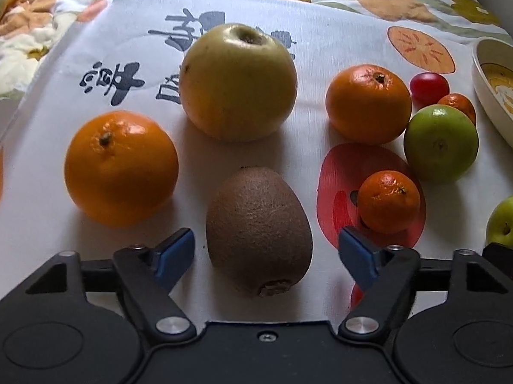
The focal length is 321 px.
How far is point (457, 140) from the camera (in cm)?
17.7
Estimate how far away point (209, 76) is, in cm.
16.8
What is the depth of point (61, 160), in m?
0.179
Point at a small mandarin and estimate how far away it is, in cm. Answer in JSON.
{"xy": [389, 201], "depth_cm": 16.4}
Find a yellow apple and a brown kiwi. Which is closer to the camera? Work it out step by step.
Yellow apple: at (237, 82), depth ≈ 16.9 cm
Brown kiwi: at (259, 230), depth ≈ 13.5 cm
Compare the depths: 13.5 < 16.9
Closer: brown kiwi
